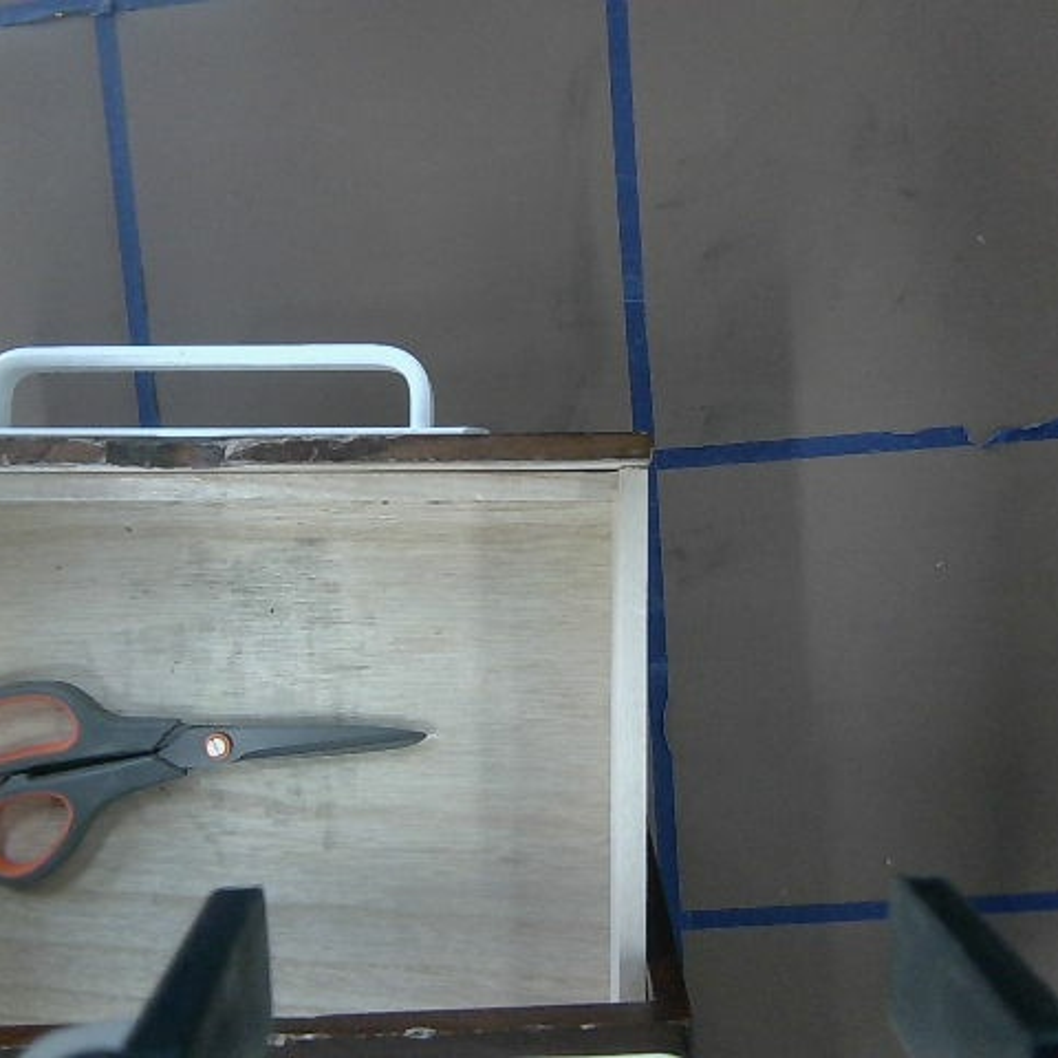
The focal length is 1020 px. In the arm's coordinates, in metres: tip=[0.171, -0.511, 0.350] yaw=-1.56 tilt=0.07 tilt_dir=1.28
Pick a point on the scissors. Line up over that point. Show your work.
Scissors: pixel (62, 754)
Where the gripper would land: (570, 635)
Error right in the picture ≈ -0.197 m
Error up in the picture ≈ -0.042 m
Picture right, in the arm's axes = (cos(yaw), sin(yaw)) = (cos(-1.56), sin(-1.56)) = (0.011, -1.000)
Picture up, in the arm's axes = (-sin(yaw), cos(yaw)) = (1.000, 0.011)
Move = error right × picture right + error up × picture up = -0.197 × (0.011, -1.000) + (-0.042) × (1.000, 0.011) = (-0.044, 0.197) m
Target = tip + move = (0.171, -0.511) + (-0.044, 0.197) = (0.127, -0.314) m
Distance to move = √((-0.044)² + 0.197²) = 0.202 m
Lined up before the move (within 0.02 m)? 0.202 ≥ 0.02, so no
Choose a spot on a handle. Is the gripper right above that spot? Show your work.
Handle: pixel (29, 726)
Where the gripper would land: (570, 635)
Error right in the picture ≈ -0.213 m
Error up in the picture ≈ -0.033 m
Picture right, in the arm's axes = (cos(yaw), sin(yaw)) = (cos(-1.56), sin(-1.56)) = (0.011, -1.000)
Picture up, in the arm's axes = (-sin(yaw), cos(yaw)) = (1.000, 0.011)
Move = error right × picture right + error up × picture up = -0.213 × (0.011, -1.000) + (-0.033) × (1.000, 0.011) = (-0.035, 0.213) m
Target = tip + move = (0.171, -0.511) + (-0.035, 0.213) = (0.136, -0.298) m
Distance to move = √((-0.035)² + 0.213²) = 0.216 m
Lined up (within 0.02 m)? 0.216 ≥ 0.02, so no
